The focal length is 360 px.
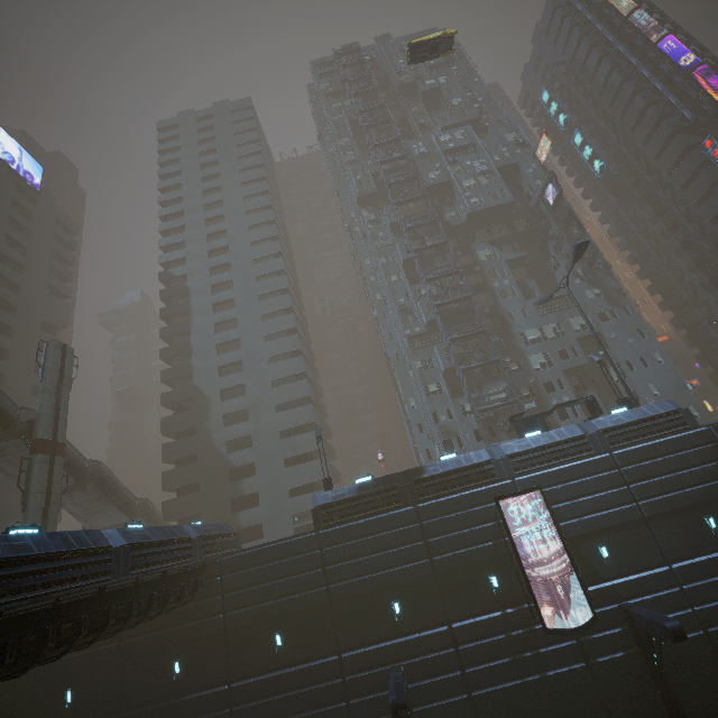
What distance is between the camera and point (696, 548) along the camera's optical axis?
1916cm

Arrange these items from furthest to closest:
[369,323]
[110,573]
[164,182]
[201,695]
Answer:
[369,323] > [164,182] > [201,695] > [110,573]

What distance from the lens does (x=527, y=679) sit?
17.6 metres

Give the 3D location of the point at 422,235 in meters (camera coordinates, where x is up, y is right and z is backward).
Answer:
(15.13, 7.74, -43.81)

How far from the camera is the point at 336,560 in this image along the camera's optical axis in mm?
20531

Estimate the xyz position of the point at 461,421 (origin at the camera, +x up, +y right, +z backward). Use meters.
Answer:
(-6.41, 10.57, -36.97)

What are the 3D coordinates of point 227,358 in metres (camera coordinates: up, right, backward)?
(0.07, -15.66, -42.66)

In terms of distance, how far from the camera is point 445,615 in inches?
761

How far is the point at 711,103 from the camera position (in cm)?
4809

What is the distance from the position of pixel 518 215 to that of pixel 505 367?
22.9 meters

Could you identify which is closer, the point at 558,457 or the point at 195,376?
the point at 558,457

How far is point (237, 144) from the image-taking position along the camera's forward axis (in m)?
58.0

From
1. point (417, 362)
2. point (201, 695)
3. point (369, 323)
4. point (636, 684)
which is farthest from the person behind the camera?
point (369, 323)

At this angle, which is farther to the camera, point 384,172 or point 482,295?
point 384,172

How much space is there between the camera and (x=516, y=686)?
17.6 metres

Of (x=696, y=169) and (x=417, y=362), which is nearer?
(x=417, y=362)

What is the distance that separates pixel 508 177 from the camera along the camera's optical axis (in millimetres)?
48281

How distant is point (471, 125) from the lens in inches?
2100

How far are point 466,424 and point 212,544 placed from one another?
2411 centimetres

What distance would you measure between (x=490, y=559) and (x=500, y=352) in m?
24.3

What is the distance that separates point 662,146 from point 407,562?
202ft

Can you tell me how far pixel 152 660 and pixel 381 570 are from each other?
13.5 m

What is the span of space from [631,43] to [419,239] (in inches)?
1669
